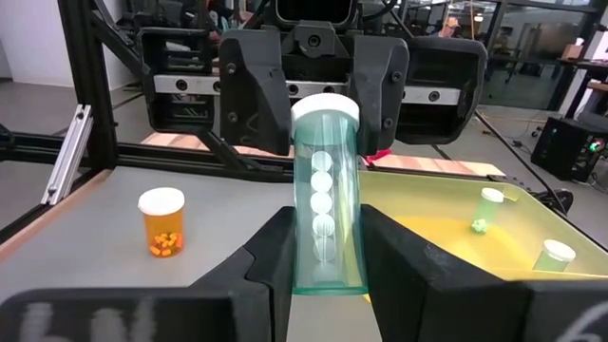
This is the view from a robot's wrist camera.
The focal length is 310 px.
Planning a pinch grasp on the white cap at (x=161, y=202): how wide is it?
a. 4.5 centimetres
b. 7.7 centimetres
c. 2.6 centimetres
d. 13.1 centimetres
a
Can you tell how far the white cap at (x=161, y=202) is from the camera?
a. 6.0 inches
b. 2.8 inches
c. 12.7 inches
c
